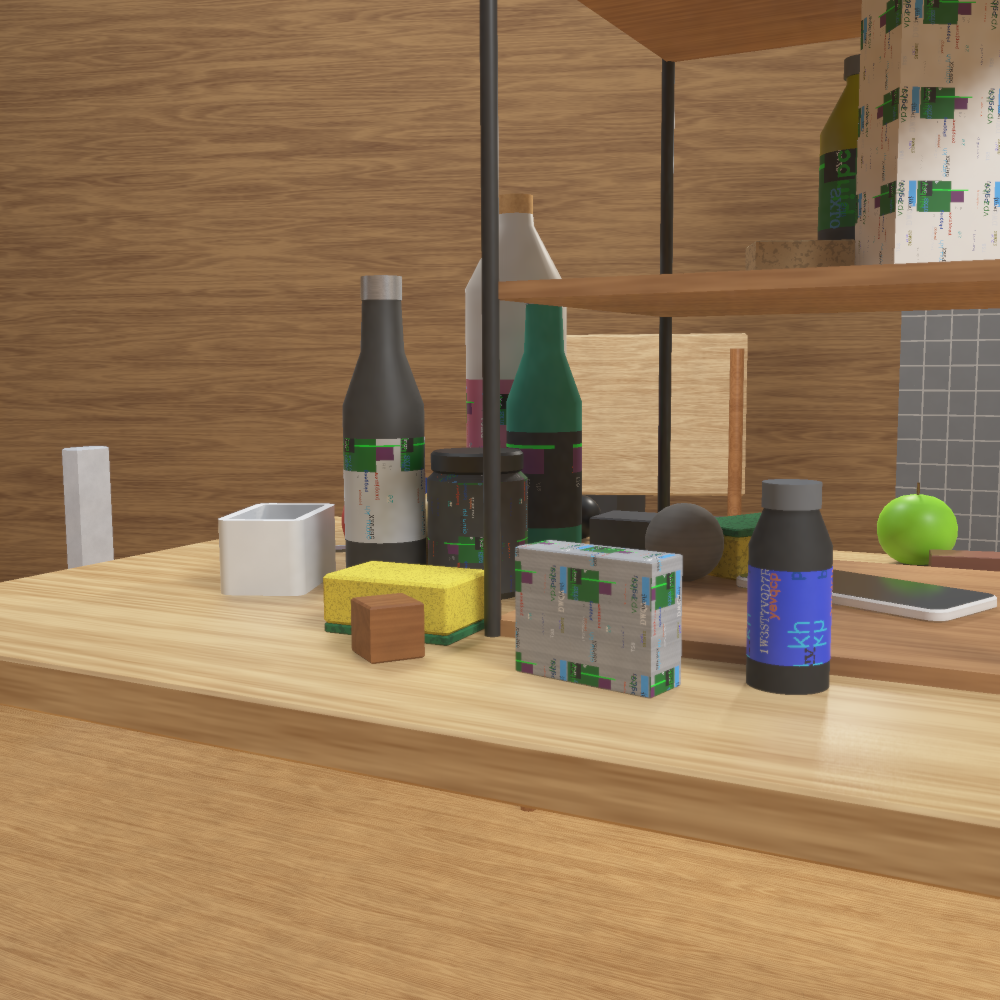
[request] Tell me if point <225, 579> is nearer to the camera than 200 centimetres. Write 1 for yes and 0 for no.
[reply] 1
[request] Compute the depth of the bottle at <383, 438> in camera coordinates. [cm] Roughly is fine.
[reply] 81
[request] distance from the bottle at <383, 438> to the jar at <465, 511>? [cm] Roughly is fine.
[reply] 8
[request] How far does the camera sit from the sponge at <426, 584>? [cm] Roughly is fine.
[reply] 68
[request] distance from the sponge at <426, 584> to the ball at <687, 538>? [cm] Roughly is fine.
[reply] 21
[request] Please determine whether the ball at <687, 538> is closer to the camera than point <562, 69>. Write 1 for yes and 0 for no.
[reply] 1
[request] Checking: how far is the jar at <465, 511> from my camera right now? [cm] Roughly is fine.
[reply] 80
